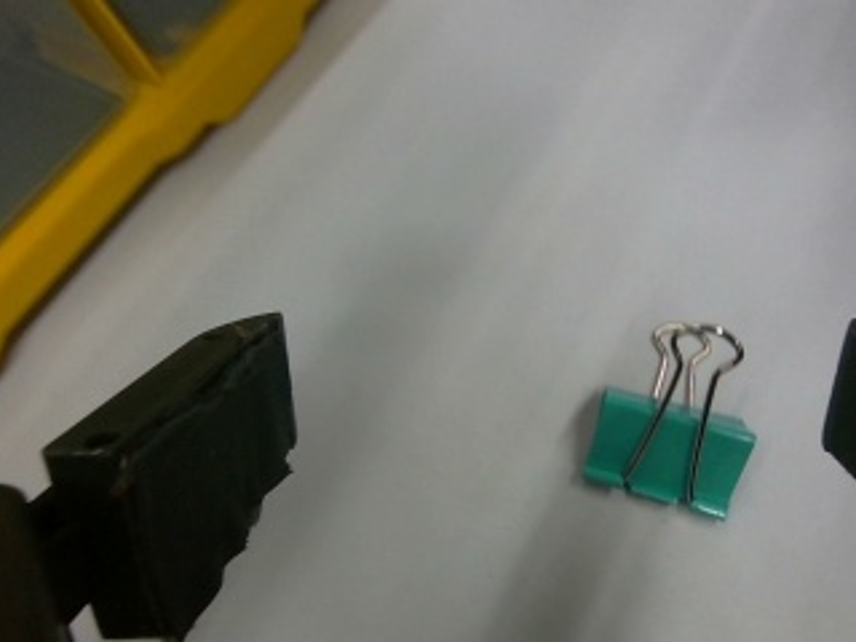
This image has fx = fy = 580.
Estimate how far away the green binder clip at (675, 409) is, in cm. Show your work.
Real size ≈ 3.9 cm
Edge pixels: (607, 390), (749, 430)
Size in the image = √((749 - 607)² + (430 - 390)²) = 148 px
Distance from the camera = focal length · real size / size in the image = 580 · 3.9 / 148 = 15.3 cm
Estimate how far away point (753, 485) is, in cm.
16.9
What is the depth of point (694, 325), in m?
0.189
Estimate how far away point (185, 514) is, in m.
0.065
